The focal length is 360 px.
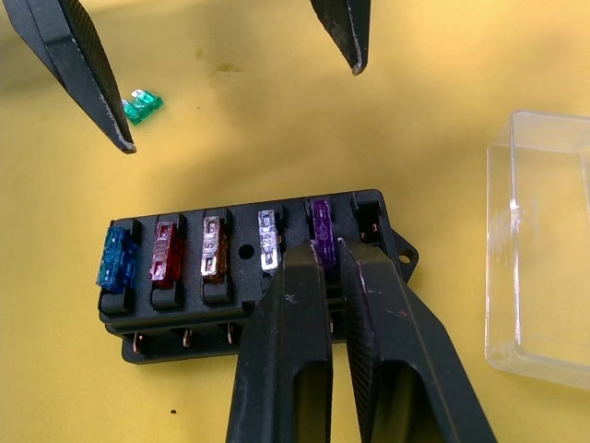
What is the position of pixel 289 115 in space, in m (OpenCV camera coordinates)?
(-0.003, -0.046, 0.160)

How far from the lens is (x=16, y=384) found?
0.372 feet

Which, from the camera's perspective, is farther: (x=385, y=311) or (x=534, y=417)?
(x=534, y=417)

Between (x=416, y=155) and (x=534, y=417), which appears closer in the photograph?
(x=534, y=417)

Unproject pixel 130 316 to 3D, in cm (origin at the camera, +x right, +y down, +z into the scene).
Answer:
(-4.7, 2.7, 10.0)

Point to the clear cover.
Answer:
(543,249)

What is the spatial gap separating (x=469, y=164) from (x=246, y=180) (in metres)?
0.089

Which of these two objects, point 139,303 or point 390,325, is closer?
point 390,325

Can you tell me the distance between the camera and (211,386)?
0.364 ft

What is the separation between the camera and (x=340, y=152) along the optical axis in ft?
0.489

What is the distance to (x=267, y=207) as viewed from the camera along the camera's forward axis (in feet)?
0.380

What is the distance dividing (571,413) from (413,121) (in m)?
0.113

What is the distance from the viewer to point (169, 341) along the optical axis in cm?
11.1

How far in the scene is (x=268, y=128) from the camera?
0.516 feet

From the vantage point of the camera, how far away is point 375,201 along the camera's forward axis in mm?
115

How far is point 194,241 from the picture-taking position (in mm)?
111

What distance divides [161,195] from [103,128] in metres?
0.050

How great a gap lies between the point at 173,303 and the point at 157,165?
7.3 centimetres
